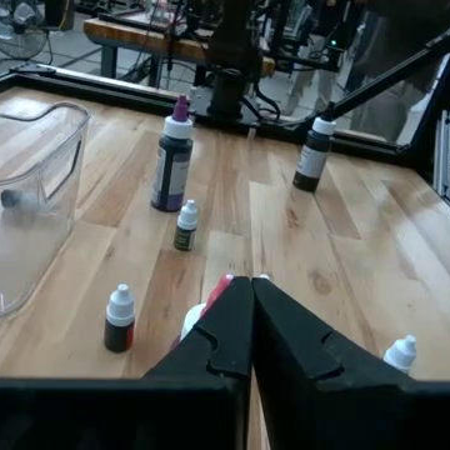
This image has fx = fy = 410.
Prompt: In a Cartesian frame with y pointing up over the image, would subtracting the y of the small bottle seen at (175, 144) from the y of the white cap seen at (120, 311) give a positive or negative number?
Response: negative

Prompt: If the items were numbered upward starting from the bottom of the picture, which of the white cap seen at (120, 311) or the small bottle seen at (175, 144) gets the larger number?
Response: the small bottle

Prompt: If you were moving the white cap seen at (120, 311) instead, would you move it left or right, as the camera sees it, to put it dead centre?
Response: right

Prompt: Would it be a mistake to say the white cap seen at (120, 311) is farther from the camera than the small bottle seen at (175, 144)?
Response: yes

